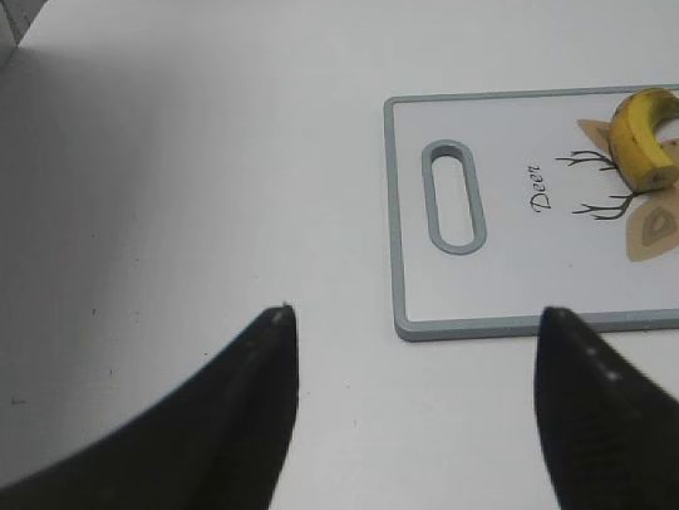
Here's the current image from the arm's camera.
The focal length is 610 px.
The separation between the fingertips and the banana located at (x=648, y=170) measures 36 cm.
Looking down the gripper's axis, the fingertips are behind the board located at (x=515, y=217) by 31 cm.
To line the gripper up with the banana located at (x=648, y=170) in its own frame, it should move 17 cm to the right and 7 cm down.
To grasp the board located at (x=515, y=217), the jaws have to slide right.
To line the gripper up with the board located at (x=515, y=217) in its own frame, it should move 8 cm to the right and 10 cm down.
